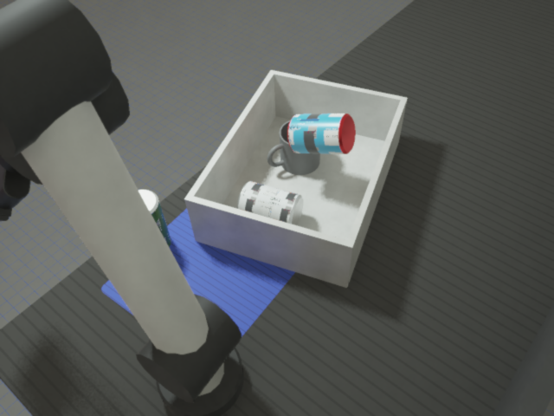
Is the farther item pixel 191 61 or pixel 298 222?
pixel 191 61

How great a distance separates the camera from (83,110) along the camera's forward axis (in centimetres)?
45.7

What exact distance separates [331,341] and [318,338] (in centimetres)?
2.1

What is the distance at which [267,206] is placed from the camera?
94.3cm

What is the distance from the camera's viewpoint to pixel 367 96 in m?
1.07

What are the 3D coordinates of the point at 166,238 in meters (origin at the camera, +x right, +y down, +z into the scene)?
(-0.203, 0.057, 0.950)

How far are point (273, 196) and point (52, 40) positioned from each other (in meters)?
0.57

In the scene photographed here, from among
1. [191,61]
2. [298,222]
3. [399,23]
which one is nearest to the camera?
[298,222]

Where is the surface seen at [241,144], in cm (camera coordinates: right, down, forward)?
(-7.1, -13.0, 105.1)

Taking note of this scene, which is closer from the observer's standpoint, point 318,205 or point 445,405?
point 445,405

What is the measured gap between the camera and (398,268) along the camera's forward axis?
929mm

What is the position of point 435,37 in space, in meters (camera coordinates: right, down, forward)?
(0.432, -0.463, 1.406)

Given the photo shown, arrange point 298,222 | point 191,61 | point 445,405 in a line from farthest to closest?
point 191,61
point 298,222
point 445,405

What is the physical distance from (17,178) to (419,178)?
2.488 ft

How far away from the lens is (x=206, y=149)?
2428 mm

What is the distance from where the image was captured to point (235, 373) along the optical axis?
775 millimetres

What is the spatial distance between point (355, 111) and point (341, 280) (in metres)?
0.40

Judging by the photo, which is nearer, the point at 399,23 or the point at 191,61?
the point at 399,23

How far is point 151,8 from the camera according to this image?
10.836 feet

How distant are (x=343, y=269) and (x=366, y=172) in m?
0.29

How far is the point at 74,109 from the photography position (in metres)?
0.45

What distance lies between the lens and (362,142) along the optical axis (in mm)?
1141

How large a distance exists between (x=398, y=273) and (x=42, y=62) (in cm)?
69.3
